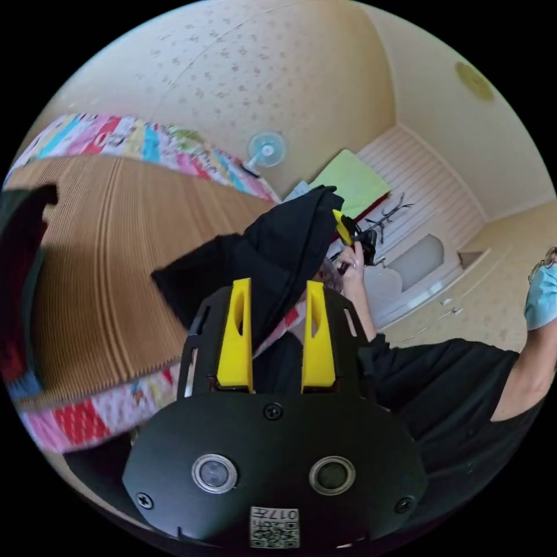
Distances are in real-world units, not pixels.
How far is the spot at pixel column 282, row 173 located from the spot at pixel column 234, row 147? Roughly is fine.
It's about 824 mm.
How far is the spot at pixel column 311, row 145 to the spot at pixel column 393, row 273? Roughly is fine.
1997 mm
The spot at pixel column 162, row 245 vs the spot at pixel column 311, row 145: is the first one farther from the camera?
No.
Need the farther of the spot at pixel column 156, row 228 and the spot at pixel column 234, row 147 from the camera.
The spot at pixel column 234, row 147 is deeper.
